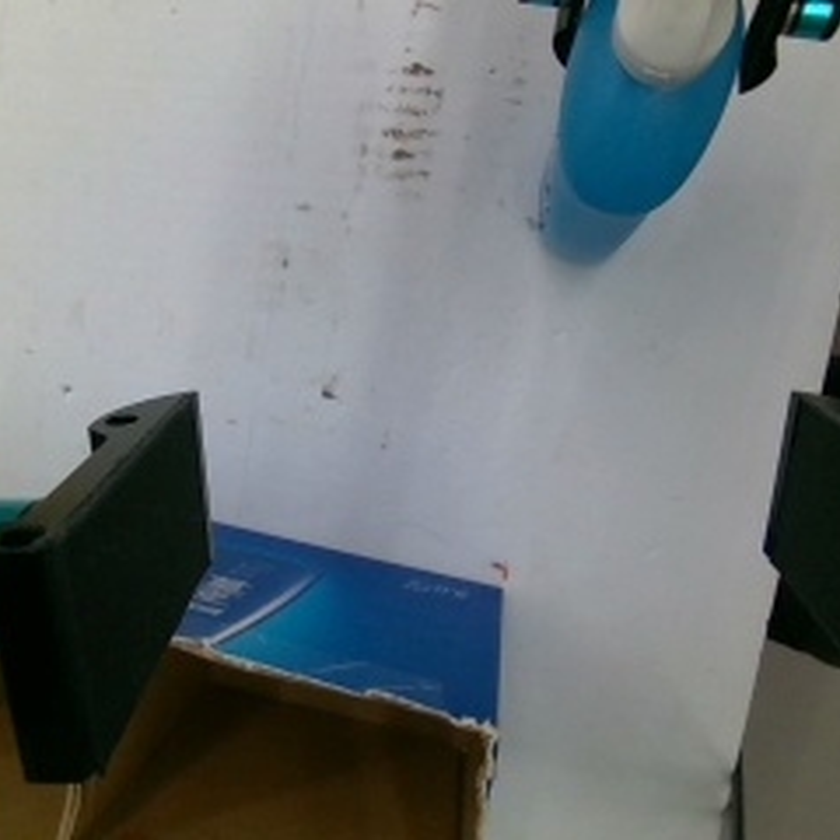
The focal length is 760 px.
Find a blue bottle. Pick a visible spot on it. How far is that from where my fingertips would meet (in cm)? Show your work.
Where the fingertips would meet: at (488, 470), depth ≈ 11.4 cm
Blue bottle: at (638, 127), depth ≈ 23.6 cm
Ahead = object depth − fingertip depth = 23.6 − 11.4 = 12.2 cm
Right of the fingertips ≈ 5.7 cm
Down from the fingertips ≈ -9.8 cm
Distance = √(ahead² + right² + down²) = √(12.2² + 5.7² + (-9.8)²) = 16.7 cm
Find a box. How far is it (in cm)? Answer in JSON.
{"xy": [313, 729], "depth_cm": 41.5}
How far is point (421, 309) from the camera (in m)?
0.416
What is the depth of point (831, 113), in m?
0.388
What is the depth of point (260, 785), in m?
0.357
